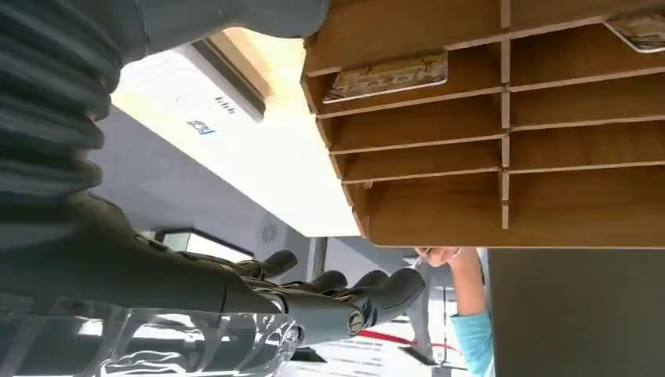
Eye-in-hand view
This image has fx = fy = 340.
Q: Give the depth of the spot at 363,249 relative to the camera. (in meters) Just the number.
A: 3.428
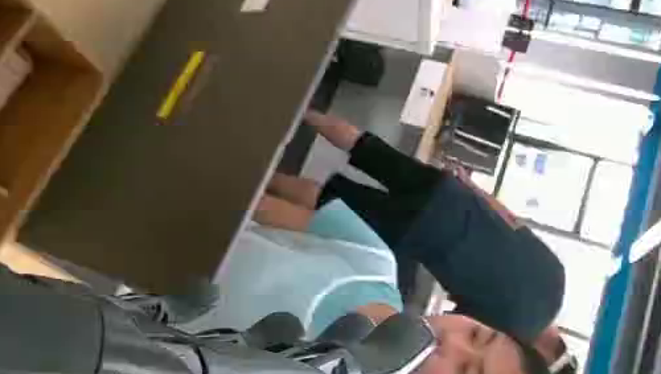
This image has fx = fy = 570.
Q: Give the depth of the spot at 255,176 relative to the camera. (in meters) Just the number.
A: 0.388
